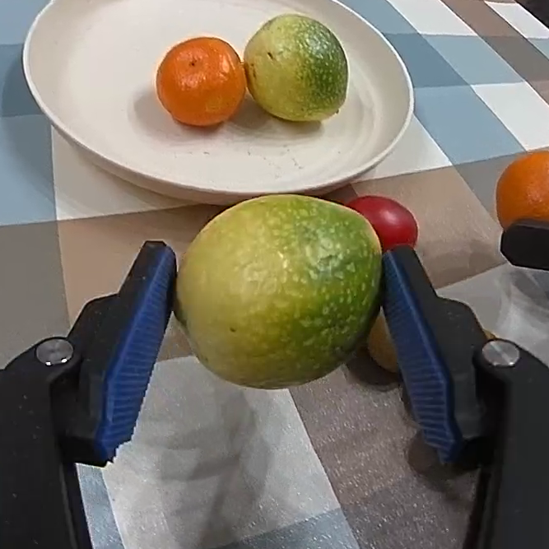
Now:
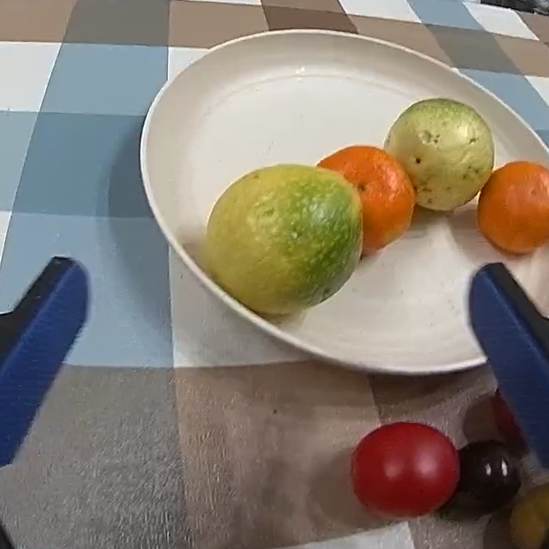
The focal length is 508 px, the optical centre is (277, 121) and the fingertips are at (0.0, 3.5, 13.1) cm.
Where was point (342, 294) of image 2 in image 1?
[196, 153]
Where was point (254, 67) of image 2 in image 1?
out of view
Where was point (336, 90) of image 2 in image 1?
[193, 7]
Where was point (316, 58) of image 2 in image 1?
out of view
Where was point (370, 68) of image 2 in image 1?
out of view
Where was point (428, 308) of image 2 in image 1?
[273, 165]
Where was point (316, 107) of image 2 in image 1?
[179, 22]
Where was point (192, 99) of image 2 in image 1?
[69, 19]
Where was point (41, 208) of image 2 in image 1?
out of view
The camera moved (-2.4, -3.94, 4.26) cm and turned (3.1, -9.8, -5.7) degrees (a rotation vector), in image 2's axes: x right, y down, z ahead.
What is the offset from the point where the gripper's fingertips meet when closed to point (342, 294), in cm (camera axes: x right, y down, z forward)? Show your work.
Same point in image 1: (196, 153)
Lens distortion: small
With the camera's turn undone = (196, 153) rotated by (-3.1, 9.8, 5.7) degrees = (279, 176)
Parallax in y = 176 - 294 = -118 px
Pixels from centre = 176 - 121 = 55 px
Depth = (focal length * move down - pixels from centre * move ahead) / parallax = (508 * (-3.94) - 55 * 4.26) / (-118) = (-2001.52 - 234.3) / (-118) = -2235.82 / (-118) = 18.9 cm
Right of the camera: about 2.6 cm
Down from the camera: about 6.7 cm
Offset = (right, down, depth) - fingertips = (2.6, 6.7, 18.9) - (0.0, 3.5, 13.1) = (2.6, 3.2, 5.8) cm
If I closed now, would that point be between the fingertips? no
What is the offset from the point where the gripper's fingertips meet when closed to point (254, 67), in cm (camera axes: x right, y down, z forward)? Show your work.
Same point in image 1: out of view, so can't triangulate
Depth by eye: about 26.5 cm
Right of the camera = (x - centre x) * depth / focal length = (254 - 277) * 26.5 / 508 = -1.2 cm
Down from the camera = (y - centre y) * depth / focal length = (67 - 121) * 26.5 / 508 = -2.8 cm
Offset = (right, down, depth) - fingertips = (-1.2, -2.8, 26.5) - (0.0, 3.5, 13.1) = (-1.2, -6.3, 13.4) cm
If I closed now, would that point be between the fingertips? no
